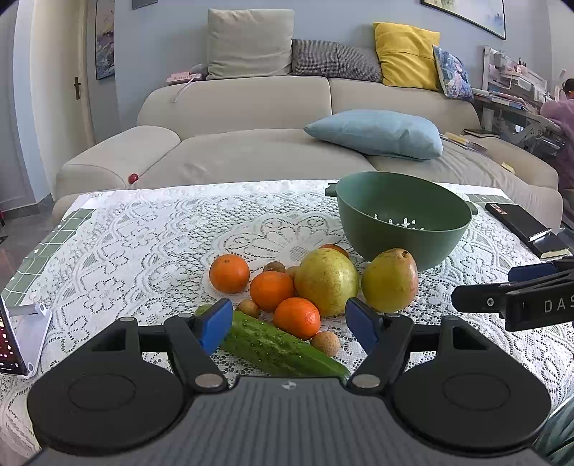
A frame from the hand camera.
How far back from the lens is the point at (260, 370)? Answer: 8.5 in
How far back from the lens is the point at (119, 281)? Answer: 12.2 in
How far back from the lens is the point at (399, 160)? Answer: 30.3 in
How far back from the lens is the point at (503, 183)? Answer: 28.0 in
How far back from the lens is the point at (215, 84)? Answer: 44.3 in
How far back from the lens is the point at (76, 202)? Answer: 21.0 in
